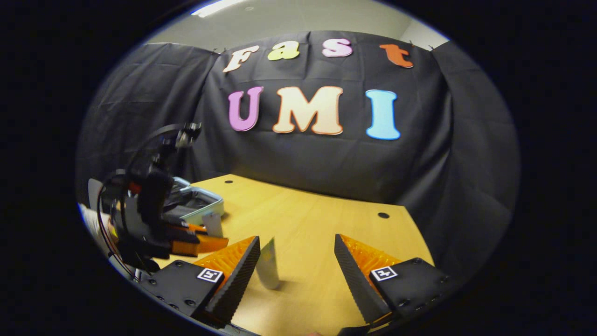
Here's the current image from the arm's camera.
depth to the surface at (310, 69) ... 0.670 m
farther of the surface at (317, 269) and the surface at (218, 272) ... The surface at (317, 269)
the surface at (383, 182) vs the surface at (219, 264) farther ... The surface at (383, 182)
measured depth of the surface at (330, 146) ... 0.716 m
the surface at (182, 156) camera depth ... 0.880 m
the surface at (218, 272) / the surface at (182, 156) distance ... 1.189 m
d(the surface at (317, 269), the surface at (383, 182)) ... 0.580 m
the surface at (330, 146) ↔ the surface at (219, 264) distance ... 0.708 m
